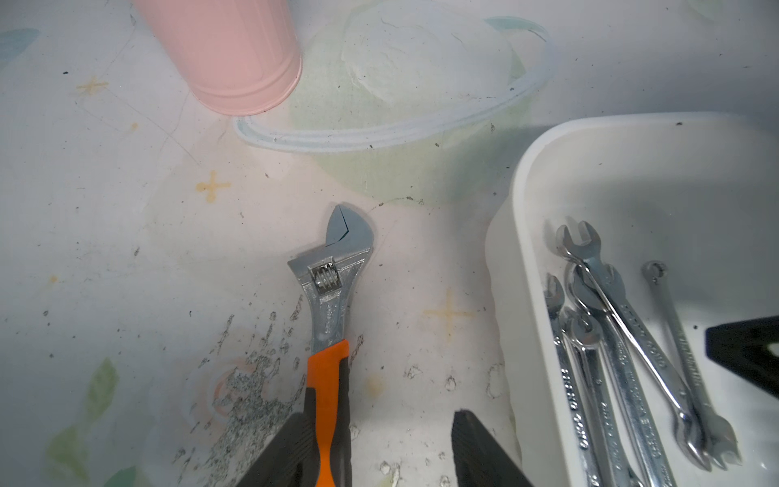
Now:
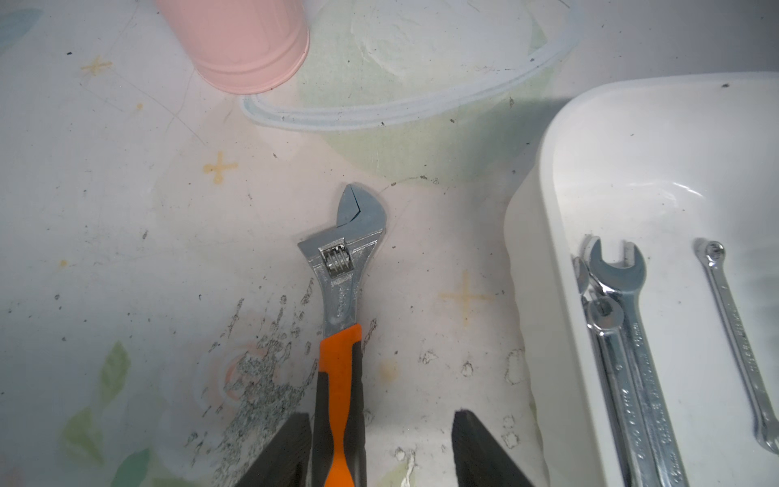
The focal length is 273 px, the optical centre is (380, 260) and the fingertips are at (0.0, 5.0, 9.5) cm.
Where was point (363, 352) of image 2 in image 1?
[350, 367]
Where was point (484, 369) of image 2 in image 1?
[466, 383]
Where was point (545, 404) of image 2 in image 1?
[522, 416]
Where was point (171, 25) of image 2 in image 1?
[166, 48]
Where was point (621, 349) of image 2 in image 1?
[602, 364]
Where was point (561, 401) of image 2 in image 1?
[537, 415]
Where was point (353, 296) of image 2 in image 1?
[341, 313]
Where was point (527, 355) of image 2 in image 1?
[506, 369]
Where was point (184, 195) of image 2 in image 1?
[177, 213]
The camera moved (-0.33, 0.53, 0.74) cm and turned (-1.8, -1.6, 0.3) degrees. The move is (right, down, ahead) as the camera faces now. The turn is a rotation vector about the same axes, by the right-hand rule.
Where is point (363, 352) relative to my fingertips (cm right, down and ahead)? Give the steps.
Match in image 1: (350, 367)
Lens distortion: small
Corrected for the turn = (350, 367) rotated by (1.8, 1.6, -0.3) degrees = (359, 357)
Parallax in y = 357 - 352 = 5 px, too small to triangulate
Depth by eye ≈ 16.2 cm
Right of the camera ≈ -1.0 cm
Down from the camera ≈ 5.1 cm
From the fingertips = (right, down, depth) - fingertips = (-1.0, 5.1, 16.2) - (0.0, 5.0, 9.5) = (-1.0, 0.1, 6.7) cm
Would closing now pinch that exact spot? no
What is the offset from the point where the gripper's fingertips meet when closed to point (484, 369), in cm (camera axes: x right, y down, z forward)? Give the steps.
Match in image 1: (466, 383)
Lens distortion: small
Corrected for the turn = (466, 383) rotated by (1.8, 1.6, -0.3) degrees = (474, 373)
Parallax in x = 474 - 484 = -10 px
Pixels from centre = 474 - 380 = 94 px
Depth = (focal length * move right - pixels from centre * move ahead) / parallax = (273 * (-0.33) - 94 * 0.74) / (-10) = (-90.09 - 69.56) / (-10) = -159.65 / (-10) = 16.0 cm
Right of the camera ≈ 6.1 cm
Down from the camera ≈ 6.0 cm
From the fingertips = (right, down, depth) - fingertips = (6.1, 6.0, 16.0) - (0.0, 5.0, 9.5) = (6.1, 1.0, 6.5) cm
Would closing now pinch that exact spot? no
